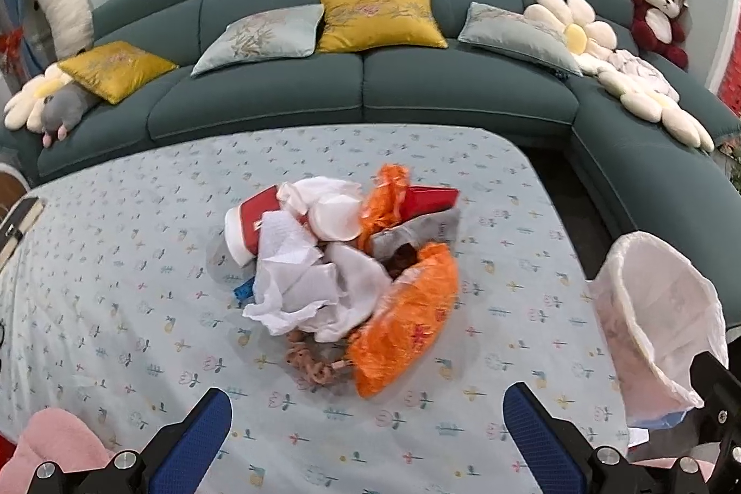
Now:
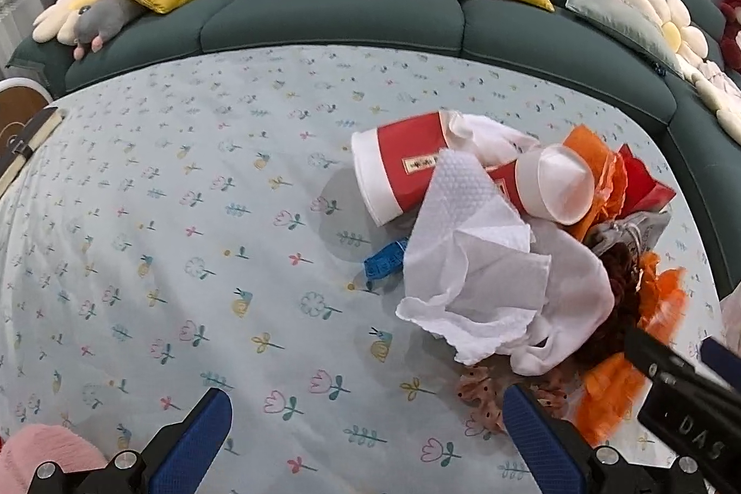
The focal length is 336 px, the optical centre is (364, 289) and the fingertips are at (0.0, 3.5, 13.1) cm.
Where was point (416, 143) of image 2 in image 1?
[260, 210]
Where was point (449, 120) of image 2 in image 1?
[278, 191]
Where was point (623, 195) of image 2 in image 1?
[396, 208]
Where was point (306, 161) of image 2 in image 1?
[208, 231]
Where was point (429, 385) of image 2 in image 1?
[272, 358]
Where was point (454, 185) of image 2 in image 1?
[273, 233]
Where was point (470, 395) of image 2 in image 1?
[294, 361]
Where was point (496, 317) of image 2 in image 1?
[302, 308]
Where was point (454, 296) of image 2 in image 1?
[280, 299]
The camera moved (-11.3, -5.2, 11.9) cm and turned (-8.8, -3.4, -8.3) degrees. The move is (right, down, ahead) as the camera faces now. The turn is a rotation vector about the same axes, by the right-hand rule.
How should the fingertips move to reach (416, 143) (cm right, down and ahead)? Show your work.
Match in image 1: (260, 210)
Lens distortion: too large to triangulate
Depth by eye ≈ 21.5 cm
Right of the camera ≈ 3.6 cm
Down from the camera ≈ -10.2 cm
From the fingertips = (right, down, depth) - fingertips = (3.6, -10.2, 21.5) - (0.0, 3.5, 13.1) = (3.6, -13.7, 8.4) cm
Between the fingers? no
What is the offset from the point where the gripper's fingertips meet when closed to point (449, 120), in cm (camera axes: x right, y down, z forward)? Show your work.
Match in image 1: (278, 191)
Lens distortion: too large to triangulate
Depth by eye ≈ 21.0 cm
Right of the camera ≈ 6.0 cm
Down from the camera ≈ -11.9 cm
From the fingertips = (right, down, depth) - fingertips = (6.0, -11.9, 21.0) - (0.0, 3.5, 13.1) = (6.0, -15.4, 7.9) cm
Between the fingers? no
